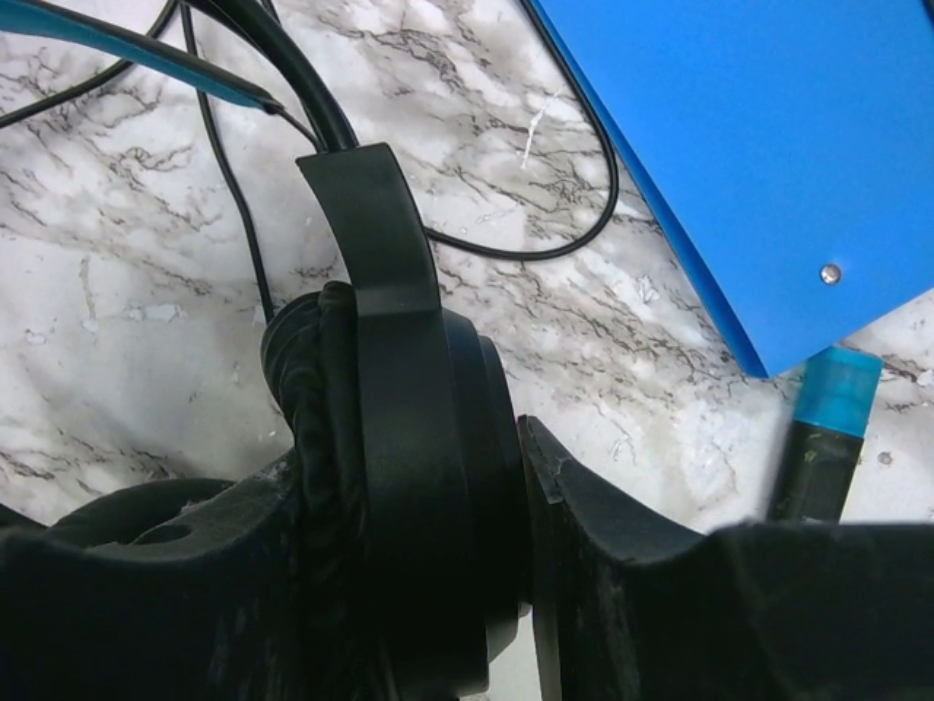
How far in the gripper's pointing direction does the blue-capped marker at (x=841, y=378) lie beyond the fingertips? Measure in cm. No need to be exact.
5 cm
Is the blue-capped marker positioned to the left or right of the gripper in this frame?
right
